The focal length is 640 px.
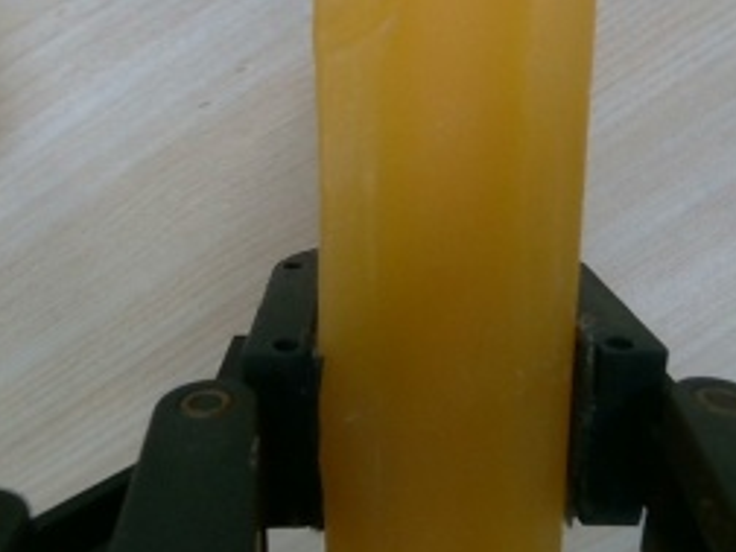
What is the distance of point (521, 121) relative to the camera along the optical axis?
0.068m

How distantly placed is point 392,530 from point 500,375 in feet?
0.077

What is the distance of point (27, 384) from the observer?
0.159 meters

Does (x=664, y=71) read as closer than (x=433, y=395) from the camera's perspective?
No

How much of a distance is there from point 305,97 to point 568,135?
0.091m

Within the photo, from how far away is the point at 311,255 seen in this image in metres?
0.119

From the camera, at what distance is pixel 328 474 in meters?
0.080

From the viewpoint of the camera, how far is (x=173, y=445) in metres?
0.065

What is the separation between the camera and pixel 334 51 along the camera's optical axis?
69 millimetres

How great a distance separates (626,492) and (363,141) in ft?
0.175

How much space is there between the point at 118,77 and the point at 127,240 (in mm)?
38

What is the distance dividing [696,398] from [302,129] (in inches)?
4.25

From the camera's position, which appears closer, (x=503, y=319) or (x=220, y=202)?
(x=503, y=319)

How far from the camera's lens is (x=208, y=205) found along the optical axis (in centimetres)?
15.3

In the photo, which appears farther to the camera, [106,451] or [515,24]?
[106,451]

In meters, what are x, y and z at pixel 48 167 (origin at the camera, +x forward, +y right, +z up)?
(0.149, -0.075, 0.026)

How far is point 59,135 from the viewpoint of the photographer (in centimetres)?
14.7

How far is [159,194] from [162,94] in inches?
0.92

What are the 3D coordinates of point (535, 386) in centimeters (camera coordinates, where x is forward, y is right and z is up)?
(7.6, 2.0, -1.3)

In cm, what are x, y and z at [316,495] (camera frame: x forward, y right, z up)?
(8.1, -0.6, -2.8)

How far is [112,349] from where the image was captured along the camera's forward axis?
6.25 inches
